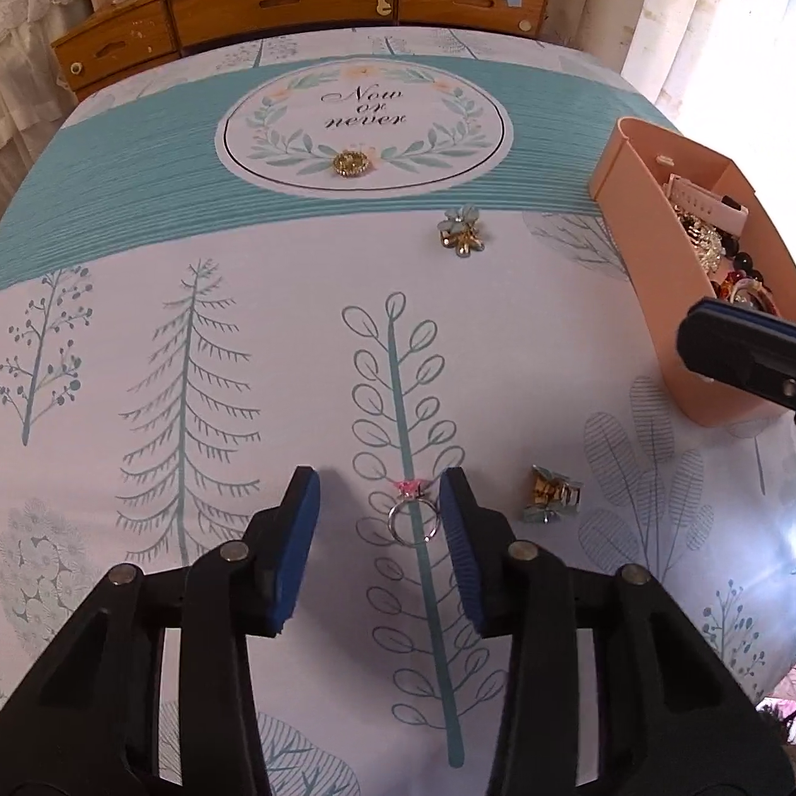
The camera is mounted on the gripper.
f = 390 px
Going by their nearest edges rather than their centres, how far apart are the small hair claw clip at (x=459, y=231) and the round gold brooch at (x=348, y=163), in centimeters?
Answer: 5 cm.
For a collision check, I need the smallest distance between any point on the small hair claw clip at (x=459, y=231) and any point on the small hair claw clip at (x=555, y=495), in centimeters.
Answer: 9 cm.
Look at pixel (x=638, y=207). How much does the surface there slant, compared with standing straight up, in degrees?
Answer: 1 deg.
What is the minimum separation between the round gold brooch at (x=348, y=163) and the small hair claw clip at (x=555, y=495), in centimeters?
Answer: 16 cm.
